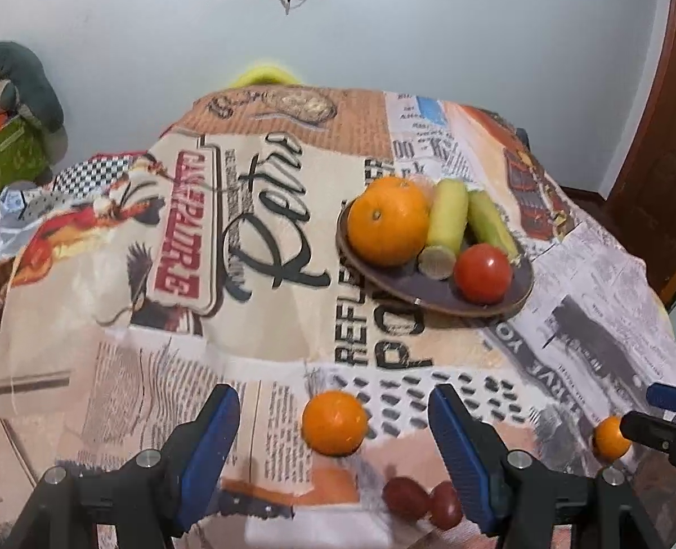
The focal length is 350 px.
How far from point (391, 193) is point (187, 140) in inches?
12.44

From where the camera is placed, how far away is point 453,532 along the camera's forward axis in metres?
0.14

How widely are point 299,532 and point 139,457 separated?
0.368 feet

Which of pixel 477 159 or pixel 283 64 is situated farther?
pixel 283 64

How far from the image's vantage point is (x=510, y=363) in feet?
0.77

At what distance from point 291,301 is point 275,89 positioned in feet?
1.54

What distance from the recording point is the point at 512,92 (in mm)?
1322

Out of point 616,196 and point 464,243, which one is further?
point 616,196

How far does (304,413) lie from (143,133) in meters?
1.43

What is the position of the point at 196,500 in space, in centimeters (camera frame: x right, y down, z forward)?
(-3.4, 5.3, 6.4)

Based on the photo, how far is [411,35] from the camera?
1.11 m

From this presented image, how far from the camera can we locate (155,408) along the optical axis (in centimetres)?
18.0

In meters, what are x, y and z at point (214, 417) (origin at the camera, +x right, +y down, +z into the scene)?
(-0.036, 0.041, 0.089)

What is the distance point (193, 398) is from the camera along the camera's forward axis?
0.593 feet

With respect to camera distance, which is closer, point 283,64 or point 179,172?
point 179,172

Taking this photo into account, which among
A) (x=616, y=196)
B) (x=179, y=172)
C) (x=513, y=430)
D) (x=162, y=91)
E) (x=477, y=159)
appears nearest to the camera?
(x=513, y=430)

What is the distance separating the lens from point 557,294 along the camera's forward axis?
11.90 inches

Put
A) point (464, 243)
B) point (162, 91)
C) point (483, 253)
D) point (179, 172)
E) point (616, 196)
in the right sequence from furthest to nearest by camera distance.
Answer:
point (616, 196)
point (162, 91)
point (179, 172)
point (464, 243)
point (483, 253)

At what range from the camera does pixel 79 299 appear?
227mm

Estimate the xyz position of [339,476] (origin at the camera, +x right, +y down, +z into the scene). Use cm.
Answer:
(0.1, 11.1, 16.8)

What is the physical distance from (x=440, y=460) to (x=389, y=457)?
1.24 inches

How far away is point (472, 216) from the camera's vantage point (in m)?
0.33

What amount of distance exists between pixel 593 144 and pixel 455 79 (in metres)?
1.07
